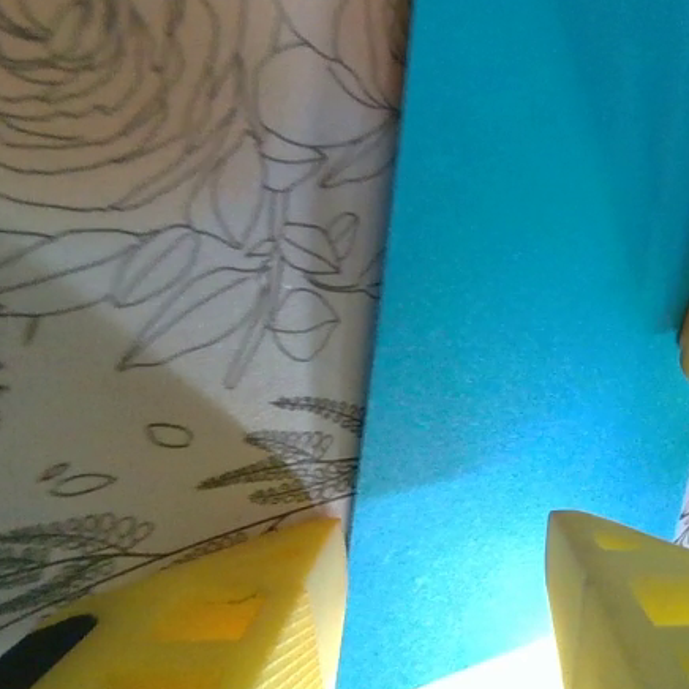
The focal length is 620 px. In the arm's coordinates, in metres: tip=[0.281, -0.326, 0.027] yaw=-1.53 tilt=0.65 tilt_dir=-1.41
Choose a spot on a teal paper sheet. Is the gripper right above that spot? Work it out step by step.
Teal paper sheet: pixel (607, 89)
Where the gripper would land: (412, 512)
Offset right in the image ≈ 0.037 m
Offset up in the image ≈ 0.064 m
Image right, in the arm's axes = (cos(yaw), sin(yaw)) = (cos(-1.53), sin(-1.53)) = (0.041, -0.999)
Image up, in the arm's axes = (-sin(yaw), cos(yaw)) = (0.999, 0.041)
Move = offset right × image right + offset up × image up = 0.037 × (0.041, -0.999) + 0.064 × (0.999, 0.041) = (0.065, -0.034) m
Goal = tip + move = (0.281, -0.326) + (0.065, -0.034) = (0.346, -0.360) m
Length of the move = √(0.065² + (-0.034)²) = 0.073 m
Lined up (within 0.02 m)? 0.073 ≥ 0.02, so no
